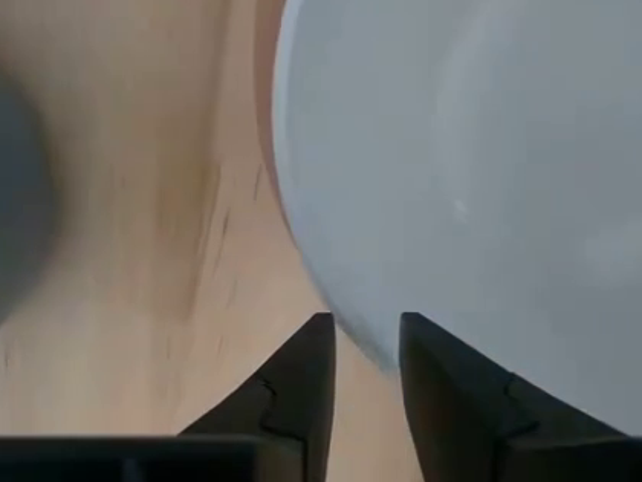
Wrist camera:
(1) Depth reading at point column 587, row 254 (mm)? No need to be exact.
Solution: about 188 mm
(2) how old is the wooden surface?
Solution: Can't tell its age from a photo.
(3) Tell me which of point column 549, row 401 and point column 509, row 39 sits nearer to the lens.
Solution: point column 549, row 401
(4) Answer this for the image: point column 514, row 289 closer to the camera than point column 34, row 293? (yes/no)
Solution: yes
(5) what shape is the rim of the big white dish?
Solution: curved, looks round
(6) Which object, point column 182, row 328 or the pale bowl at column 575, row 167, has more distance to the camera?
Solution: point column 182, row 328
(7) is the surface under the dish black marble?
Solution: no, it's light wood
